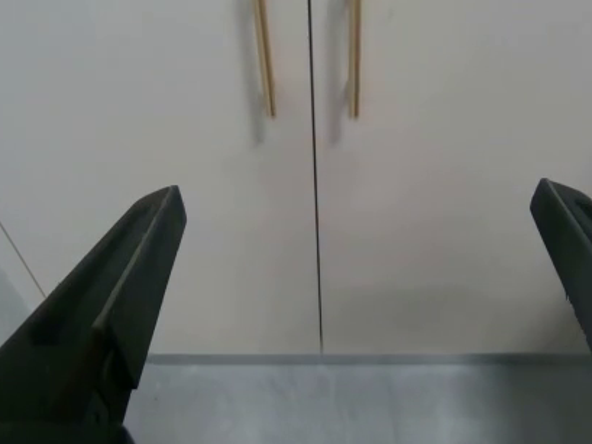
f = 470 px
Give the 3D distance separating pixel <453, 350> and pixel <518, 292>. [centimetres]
roughly 15.6 cm

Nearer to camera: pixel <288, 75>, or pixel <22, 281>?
pixel <288, 75>

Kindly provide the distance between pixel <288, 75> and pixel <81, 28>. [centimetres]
roughly 18.3 cm

